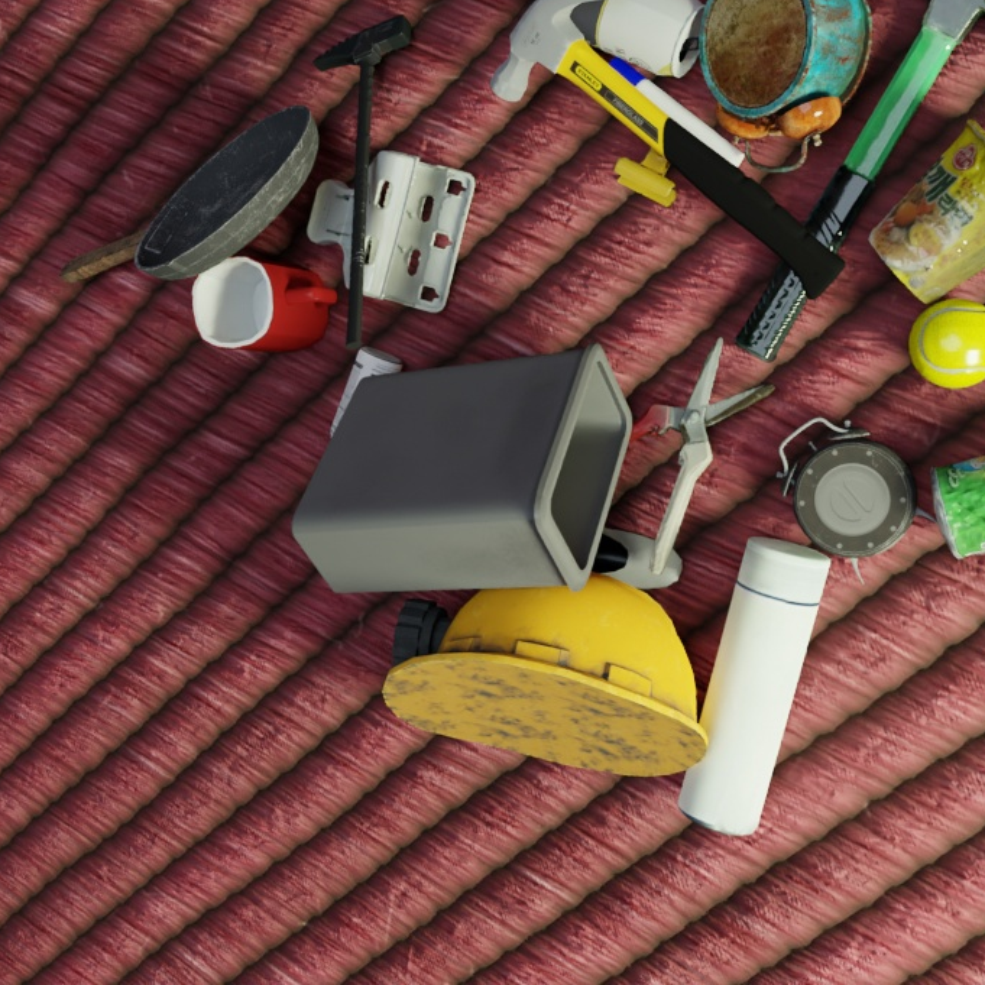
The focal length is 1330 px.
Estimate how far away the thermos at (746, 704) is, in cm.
104.6
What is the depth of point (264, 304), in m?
1.14
